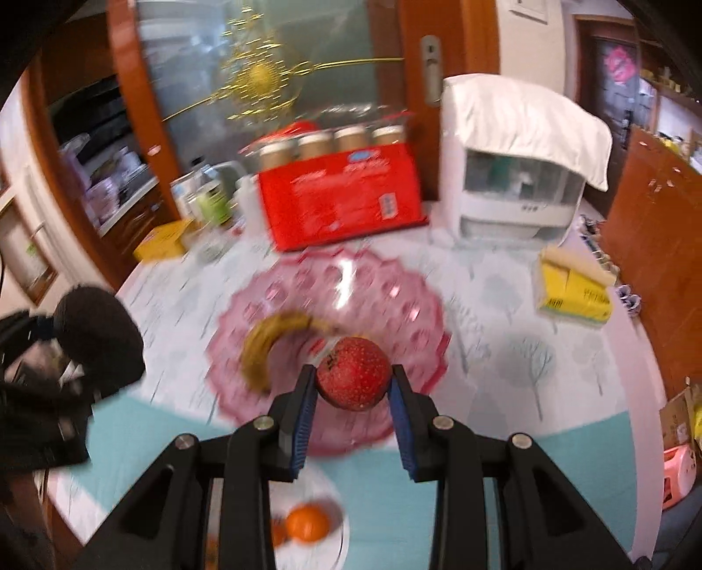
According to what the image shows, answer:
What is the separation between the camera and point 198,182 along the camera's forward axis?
50.3cm

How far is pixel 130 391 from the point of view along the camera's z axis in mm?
323

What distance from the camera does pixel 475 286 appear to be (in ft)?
1.27

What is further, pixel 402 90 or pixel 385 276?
pixel 402 90

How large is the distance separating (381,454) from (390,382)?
0.19m

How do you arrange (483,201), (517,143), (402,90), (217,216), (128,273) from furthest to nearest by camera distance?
1. (128,273)
2. (217,216)
3. (402,90)
4. (483,201)
5. (517,143)

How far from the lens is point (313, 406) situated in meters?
0.10

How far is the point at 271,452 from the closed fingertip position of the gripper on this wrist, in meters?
0.07

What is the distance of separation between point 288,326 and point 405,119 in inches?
16.10

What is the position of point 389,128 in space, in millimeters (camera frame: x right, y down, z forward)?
(67, -309, 403)

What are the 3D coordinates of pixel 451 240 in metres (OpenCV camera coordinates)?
(0.184, -0.114, 0.465)

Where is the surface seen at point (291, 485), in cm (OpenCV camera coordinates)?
(-6.6, 20.0, 23.6)

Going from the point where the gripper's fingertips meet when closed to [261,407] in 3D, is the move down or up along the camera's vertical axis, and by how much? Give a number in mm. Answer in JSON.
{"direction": "down", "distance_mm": 76}

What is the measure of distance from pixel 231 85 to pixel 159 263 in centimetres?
47.2

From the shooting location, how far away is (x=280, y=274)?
1.217 feet

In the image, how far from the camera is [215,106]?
1.480 ft

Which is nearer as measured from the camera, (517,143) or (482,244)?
(517,143)

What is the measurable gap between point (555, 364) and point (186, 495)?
0.40 meters

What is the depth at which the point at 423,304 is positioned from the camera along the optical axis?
307mm

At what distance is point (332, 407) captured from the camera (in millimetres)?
280

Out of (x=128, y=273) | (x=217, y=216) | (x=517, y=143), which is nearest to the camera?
(x=517, y=143)

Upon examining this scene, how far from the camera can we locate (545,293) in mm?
310

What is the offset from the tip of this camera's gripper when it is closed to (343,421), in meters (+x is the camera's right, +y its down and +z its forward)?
(-0.010, 0.084, 0.121)

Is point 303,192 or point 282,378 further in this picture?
point 303,192

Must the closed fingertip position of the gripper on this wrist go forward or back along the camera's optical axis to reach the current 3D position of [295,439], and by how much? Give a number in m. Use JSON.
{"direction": "back", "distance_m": 0.054}

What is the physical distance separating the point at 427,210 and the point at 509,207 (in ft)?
0.69

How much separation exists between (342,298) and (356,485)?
0.802ft
